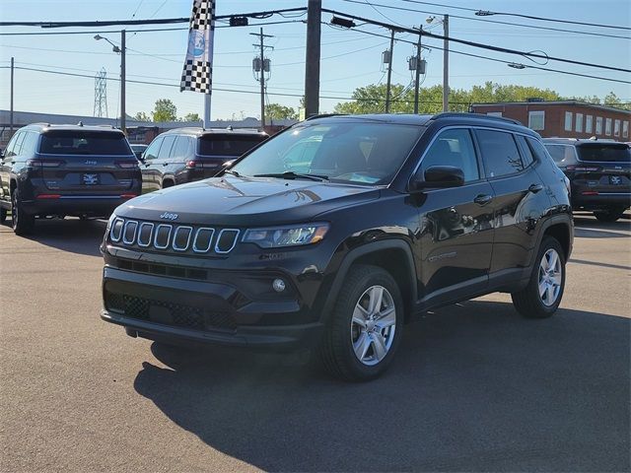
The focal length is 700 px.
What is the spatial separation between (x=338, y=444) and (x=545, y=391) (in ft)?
5.46

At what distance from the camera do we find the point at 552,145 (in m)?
16.2

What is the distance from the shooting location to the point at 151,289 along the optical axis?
436 centimetres

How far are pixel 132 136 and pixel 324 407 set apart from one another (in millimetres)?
74522

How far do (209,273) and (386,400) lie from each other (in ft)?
4.47

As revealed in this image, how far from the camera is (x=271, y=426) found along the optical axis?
3939 millimetres

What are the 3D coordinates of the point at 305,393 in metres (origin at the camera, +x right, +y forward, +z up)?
(-0.07, 4.45, -1.00)

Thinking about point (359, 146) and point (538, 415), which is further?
point (359, 146)

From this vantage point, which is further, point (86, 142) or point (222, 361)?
point (86, 142)

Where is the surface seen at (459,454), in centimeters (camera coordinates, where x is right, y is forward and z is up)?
(75, 363, -113)

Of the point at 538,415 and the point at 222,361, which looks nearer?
the point at 538,415

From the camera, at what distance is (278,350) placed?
4137 millimetres

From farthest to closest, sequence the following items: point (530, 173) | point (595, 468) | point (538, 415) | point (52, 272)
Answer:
1. point (52, 272)
2. point (530, 173)
3. point (538, 415)
4. point (595, 468)

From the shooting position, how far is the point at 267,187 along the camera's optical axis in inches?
193

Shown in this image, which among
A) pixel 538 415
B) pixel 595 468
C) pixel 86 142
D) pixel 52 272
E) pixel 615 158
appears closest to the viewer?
pixel 595 468

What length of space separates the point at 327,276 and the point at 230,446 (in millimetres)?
1165

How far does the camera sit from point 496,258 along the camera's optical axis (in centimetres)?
591

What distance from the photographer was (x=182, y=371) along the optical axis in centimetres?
486

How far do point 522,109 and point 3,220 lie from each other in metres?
54.1

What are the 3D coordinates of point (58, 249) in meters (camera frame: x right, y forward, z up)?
(-3.82, 10.41, -0.20)

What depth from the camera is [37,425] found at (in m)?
3.89

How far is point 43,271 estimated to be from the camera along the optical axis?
8555 mm

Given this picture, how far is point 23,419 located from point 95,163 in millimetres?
8165
